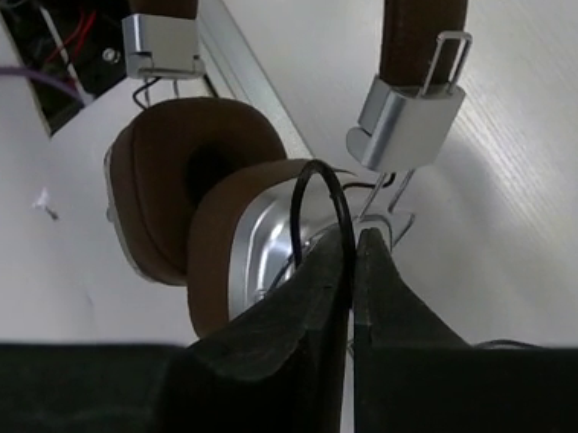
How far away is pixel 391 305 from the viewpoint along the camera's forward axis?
9.3cm

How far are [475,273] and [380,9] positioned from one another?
0.193 metres

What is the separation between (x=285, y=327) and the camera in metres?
0.086

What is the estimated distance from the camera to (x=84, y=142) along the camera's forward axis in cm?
47.5

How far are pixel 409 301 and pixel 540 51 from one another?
12.82 inches

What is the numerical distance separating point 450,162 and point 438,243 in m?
0.053

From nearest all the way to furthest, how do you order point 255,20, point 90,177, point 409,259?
point 409,259 < point 255,20 < point 90,177

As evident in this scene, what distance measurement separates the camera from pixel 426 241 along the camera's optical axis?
0.376m

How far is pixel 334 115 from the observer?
0.409m

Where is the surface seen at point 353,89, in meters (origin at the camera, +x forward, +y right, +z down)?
(0.406, 0.044, -0.088)

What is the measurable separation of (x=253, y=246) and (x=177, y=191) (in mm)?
56

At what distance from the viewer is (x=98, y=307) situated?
0.452m

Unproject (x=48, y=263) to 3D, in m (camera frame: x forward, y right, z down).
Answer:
(0.475, -0.175, 0.033)

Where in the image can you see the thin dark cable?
(296, 223)

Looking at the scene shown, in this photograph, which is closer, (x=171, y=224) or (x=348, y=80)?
(x=171, y=224)

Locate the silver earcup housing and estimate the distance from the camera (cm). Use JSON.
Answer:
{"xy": [256, 243], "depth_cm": 18.5}

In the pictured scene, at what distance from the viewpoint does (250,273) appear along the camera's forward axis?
0.608 feet

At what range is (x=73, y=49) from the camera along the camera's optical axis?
489 mm

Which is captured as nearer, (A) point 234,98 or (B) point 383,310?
(B) point 383,310
